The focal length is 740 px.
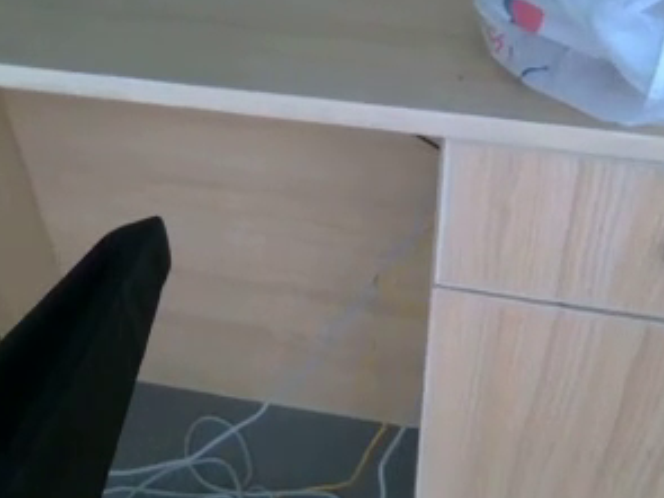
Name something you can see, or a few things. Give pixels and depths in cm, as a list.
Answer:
- cabinet drawers (649, 440): 54.8 cm

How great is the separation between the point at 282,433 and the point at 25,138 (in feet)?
1.995

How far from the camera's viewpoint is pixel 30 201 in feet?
3.733

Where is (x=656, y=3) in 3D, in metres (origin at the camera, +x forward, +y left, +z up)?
(0.356, -0.161, 0.121)

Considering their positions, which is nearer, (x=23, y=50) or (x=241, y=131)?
(x=23, y=50)

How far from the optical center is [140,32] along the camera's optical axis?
531 millimetres

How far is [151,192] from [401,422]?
0.562 metres

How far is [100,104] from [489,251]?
0.692 m

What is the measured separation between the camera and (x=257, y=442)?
125.9 cm

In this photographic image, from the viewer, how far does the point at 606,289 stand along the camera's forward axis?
0.476 metres

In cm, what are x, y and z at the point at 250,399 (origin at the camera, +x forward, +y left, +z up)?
(132.3, 13.7, -27.0)

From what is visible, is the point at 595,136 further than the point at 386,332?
No

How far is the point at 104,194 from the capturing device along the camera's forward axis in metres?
1.110

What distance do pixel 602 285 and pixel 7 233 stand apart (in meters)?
0.902

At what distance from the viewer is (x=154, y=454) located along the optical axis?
49.65 inches

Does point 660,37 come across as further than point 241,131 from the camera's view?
No

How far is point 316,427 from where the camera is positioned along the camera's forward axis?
1.273 meters

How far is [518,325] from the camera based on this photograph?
0.515 m
